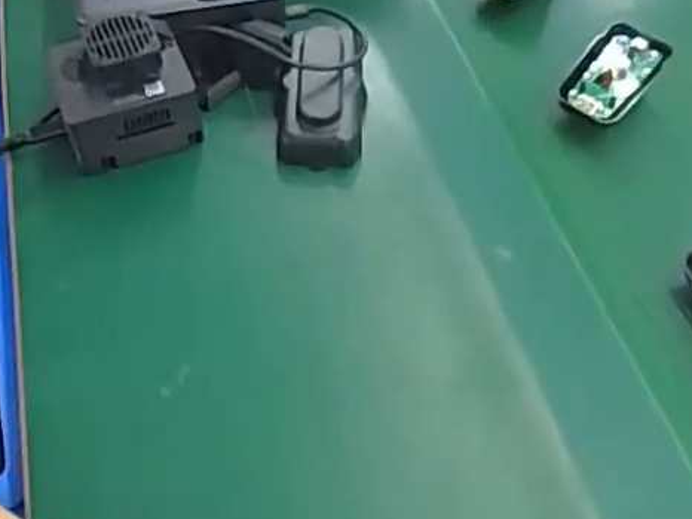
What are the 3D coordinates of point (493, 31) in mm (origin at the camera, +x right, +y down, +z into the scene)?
(105, -162, 622)

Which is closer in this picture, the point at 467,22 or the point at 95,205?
the point at 95,205

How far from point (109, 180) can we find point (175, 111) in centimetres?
6.2

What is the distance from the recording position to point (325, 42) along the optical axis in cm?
55.3

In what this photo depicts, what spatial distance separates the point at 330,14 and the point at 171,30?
0.364ft

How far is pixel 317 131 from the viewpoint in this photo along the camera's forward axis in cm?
50.5

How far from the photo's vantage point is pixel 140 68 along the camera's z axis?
19.44 inches

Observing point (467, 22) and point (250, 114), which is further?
point (467, 22)

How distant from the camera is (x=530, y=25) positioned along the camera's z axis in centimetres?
61.2

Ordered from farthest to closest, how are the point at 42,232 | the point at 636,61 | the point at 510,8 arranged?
the point at 510,8 → the point at 636,61 → the point at 42,232

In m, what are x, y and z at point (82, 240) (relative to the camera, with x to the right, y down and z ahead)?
(-0.152, -0.011, 0.492)

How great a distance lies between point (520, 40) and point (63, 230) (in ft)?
1.108

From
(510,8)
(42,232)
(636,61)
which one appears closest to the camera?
(42,232)

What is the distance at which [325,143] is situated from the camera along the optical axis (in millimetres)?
507

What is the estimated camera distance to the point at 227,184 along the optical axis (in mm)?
514

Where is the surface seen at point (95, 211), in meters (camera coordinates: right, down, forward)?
(-0.148, -0.029, 0.506)

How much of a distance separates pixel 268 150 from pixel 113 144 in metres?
0.092

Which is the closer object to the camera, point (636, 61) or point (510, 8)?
point (636, 61)

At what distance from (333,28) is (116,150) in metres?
0.164

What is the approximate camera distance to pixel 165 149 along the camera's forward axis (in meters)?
0.515

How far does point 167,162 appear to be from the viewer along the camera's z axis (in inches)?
20.50

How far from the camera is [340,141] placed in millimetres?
507

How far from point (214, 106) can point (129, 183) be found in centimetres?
7.8
